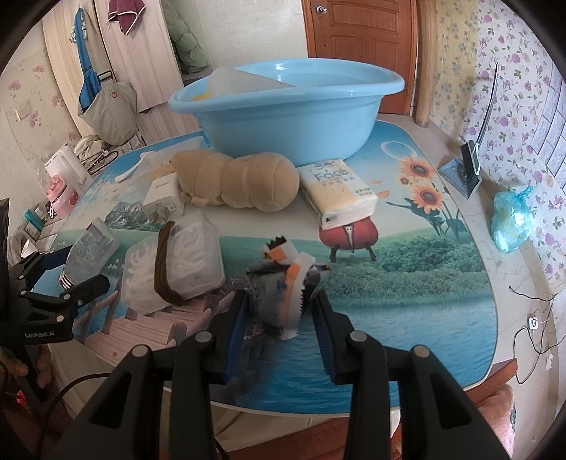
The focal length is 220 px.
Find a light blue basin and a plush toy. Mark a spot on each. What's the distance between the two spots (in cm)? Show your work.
Light blue basin: pixel (323, 119), depth ≈ 14.0 cm
Plush toy: pixel (262, 181), depth ≈ 14.0 cm
Offset across the image ≈ 6.6 cm
Depth offset = 14.0 − 14.0 = 0.0 cm
Straight-line distance = √(offset across the image² + depth offset²) = √(6.6² + 0.0²) = 6.6 cm
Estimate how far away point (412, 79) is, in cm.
112.4
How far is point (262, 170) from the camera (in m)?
0.139
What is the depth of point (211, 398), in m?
0.095
